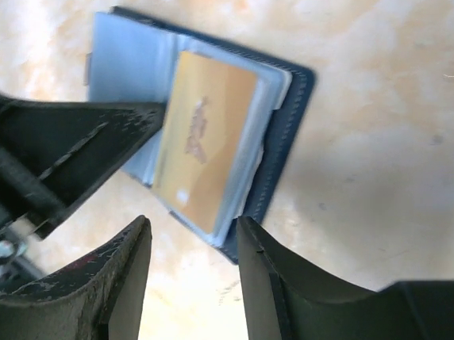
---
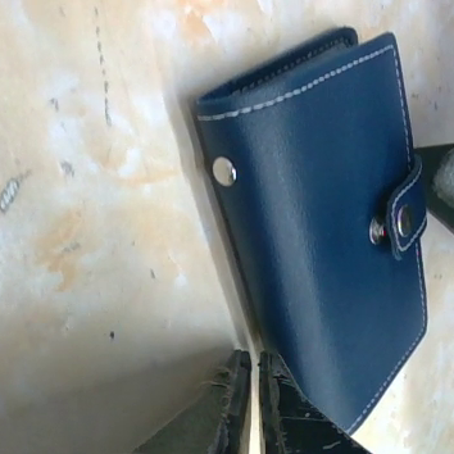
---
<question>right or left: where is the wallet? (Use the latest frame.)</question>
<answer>right</answer>
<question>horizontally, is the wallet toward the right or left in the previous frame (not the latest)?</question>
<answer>left</answer>
